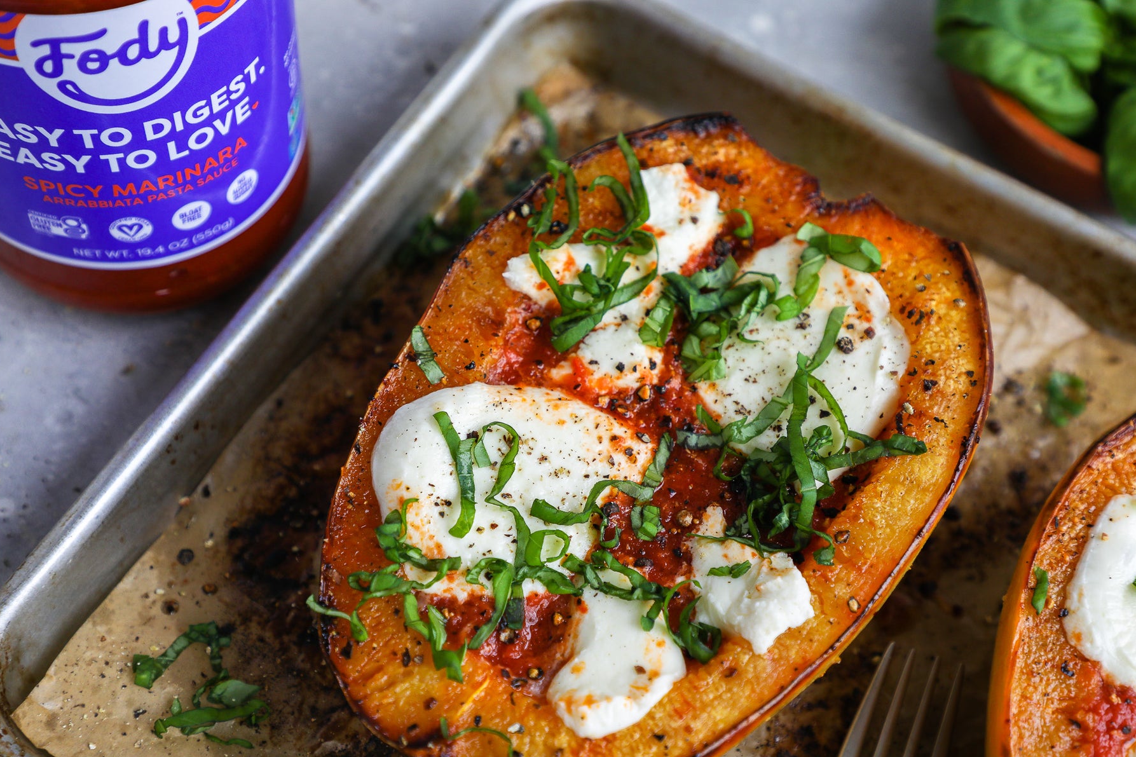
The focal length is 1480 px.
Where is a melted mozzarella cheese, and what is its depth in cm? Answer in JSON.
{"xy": [537, 472], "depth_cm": 31.2}
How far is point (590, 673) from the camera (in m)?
0.300
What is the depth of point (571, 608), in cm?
31.0
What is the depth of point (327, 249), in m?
0.370
